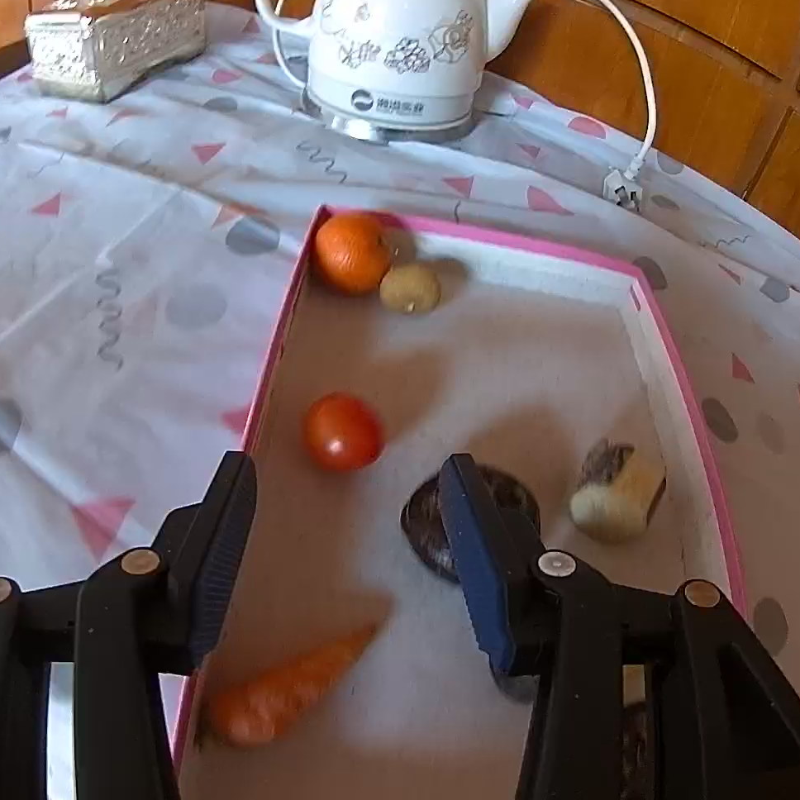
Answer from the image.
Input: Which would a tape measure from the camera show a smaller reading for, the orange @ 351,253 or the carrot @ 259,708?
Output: the carrot
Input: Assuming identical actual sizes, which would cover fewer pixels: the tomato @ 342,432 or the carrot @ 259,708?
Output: the tomato
